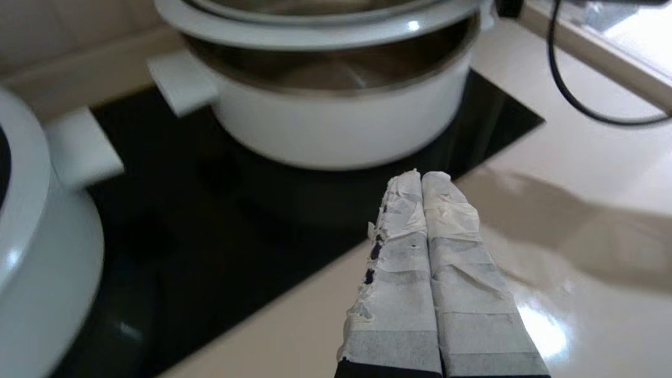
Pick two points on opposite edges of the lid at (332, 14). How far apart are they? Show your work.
Actual span ≈ 26.6 cm
Edge pixels: (160, 14), (472, 14)
Span in the image = 472 − 160 = 312 px
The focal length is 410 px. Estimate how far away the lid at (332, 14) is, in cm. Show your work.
Depth = focal length × actual span ÷ span in the image = 410 × 26.6 ÷ 312 = 35.0 cm
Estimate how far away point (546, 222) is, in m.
0.44
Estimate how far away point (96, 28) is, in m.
0.51
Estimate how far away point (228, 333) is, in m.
0.35
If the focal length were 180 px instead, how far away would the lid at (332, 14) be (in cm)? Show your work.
Depth = focal length × actual span ÷ span in the image = 180 × 26.6 ÷ 312 = 15.3 cm
